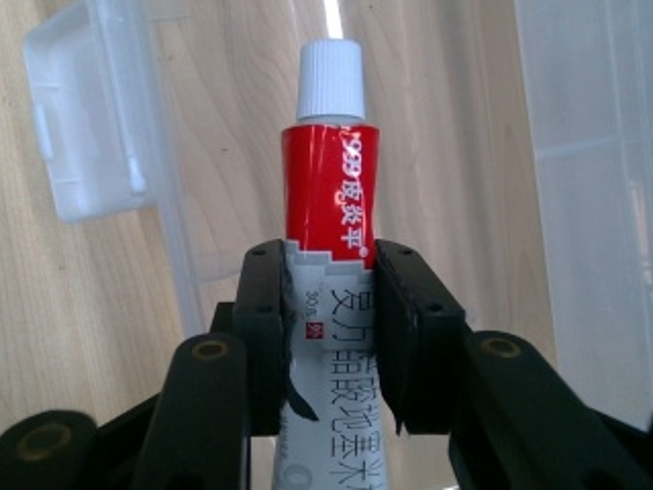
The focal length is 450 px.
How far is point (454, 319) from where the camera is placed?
0.230ft

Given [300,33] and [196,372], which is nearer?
[196,372]

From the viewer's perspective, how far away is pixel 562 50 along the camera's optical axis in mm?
276

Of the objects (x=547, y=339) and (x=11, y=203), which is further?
(x=547, y=339)

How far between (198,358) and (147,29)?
0.204 m

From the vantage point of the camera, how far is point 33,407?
20.6cm

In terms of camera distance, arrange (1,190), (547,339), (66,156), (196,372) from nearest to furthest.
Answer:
(196,372)
(66,156)
(1,190)
(547,339)

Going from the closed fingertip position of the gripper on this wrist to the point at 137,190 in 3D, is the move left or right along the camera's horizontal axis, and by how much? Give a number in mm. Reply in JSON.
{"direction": "left", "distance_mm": 56}

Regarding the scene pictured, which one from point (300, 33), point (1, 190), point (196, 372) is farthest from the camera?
point (300, 33)

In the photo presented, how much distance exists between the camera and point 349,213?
75mm

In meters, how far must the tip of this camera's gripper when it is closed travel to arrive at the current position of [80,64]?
0.105

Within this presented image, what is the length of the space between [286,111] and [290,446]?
186 mm

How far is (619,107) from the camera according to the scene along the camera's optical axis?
0.289m

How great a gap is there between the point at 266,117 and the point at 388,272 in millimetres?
170

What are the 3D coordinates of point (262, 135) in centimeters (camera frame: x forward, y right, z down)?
(23.0, -3.4, -5.7)

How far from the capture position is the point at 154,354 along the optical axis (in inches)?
8.69

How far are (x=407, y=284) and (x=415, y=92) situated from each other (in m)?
0.200

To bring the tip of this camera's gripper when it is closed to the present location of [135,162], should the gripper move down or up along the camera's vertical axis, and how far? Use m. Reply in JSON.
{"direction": "up", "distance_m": 0.031}

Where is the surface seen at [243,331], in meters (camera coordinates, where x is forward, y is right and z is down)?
(0.070, -0.013, 0.014)

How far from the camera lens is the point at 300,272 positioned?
7.7 centimetres

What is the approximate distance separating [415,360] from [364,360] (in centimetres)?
1.2

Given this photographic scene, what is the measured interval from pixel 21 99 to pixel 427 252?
223mm

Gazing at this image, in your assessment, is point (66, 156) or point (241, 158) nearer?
point (66, 156)

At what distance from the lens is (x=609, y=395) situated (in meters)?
0.303

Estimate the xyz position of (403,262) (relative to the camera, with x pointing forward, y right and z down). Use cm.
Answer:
(8.5, 1.4, 0.3)

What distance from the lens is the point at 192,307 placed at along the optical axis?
0.225 metres

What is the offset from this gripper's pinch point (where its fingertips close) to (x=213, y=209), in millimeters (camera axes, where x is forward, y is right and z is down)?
(112, -58, -25)
